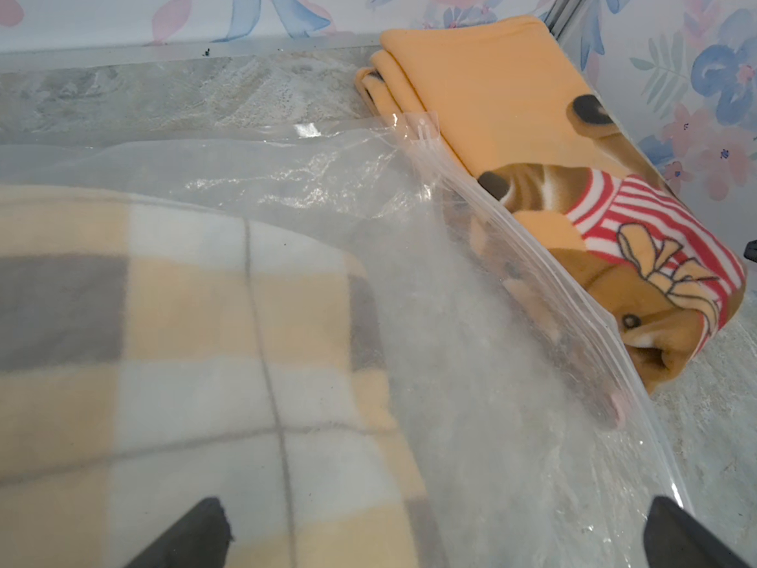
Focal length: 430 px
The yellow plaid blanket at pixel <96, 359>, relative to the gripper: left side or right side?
left

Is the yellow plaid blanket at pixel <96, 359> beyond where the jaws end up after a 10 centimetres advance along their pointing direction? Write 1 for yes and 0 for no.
0

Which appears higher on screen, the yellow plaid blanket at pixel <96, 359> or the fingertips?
the yellow plaid blanket at pixel <96, 359>

